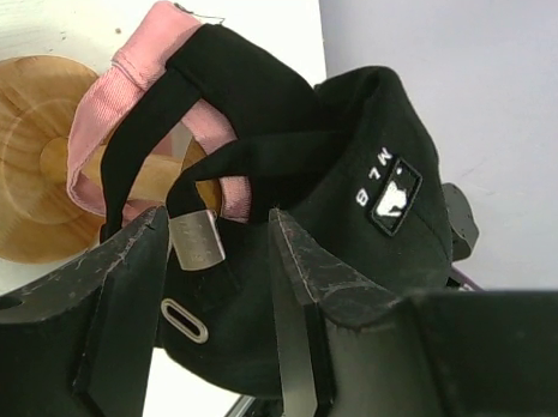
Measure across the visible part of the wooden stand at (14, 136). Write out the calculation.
Physical size: about 14.2 cm
Opposite edges: (11, 58), (20, 262)
Apparent size = sqrt((20 - 11)^2 + (262 - 58)^2) = 204 px
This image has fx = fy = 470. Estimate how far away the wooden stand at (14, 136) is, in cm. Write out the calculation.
Depth = focal length * physical size / apparent size = 470 * 14.2 / 204 = 32.7 cm
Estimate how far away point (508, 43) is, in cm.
63.5
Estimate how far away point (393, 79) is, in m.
0.209
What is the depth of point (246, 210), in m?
0.198
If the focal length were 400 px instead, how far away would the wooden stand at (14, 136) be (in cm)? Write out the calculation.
Depth = focal length * physical size / apparent size = 400 * 14.2 / 204 = 27.8 cm
